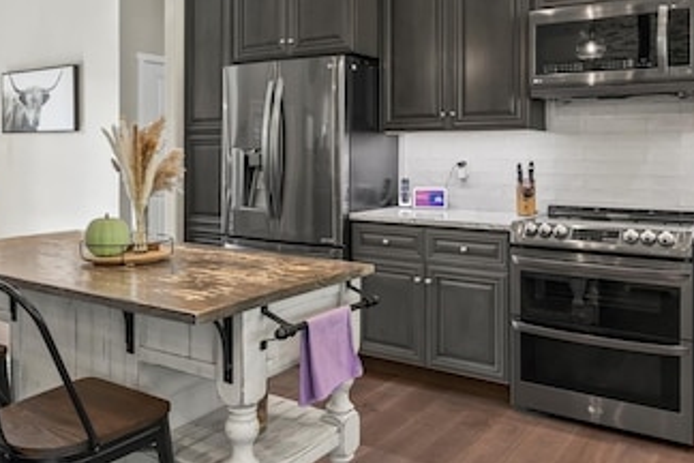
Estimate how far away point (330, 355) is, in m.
1.885
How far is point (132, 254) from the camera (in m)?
2.142
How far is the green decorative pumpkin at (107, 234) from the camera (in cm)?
211.1
